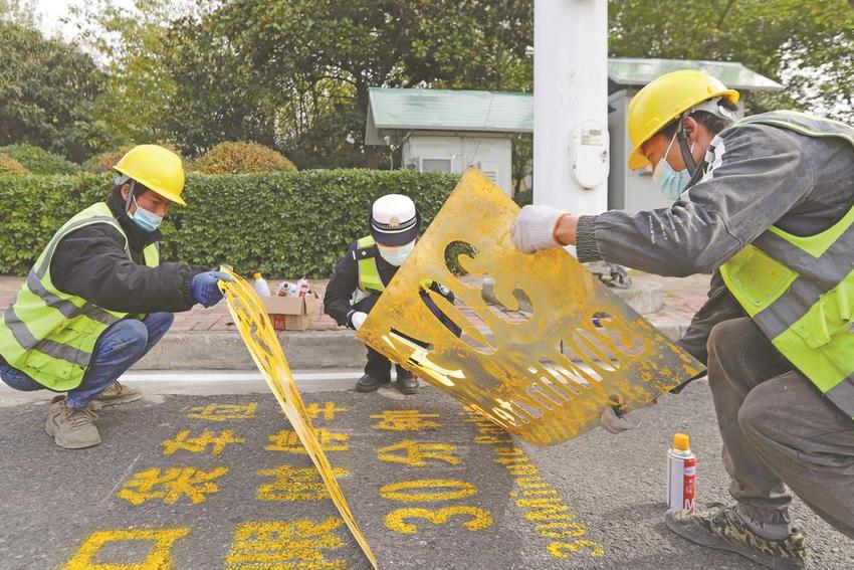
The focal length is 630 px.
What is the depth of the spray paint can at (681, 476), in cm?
231.1
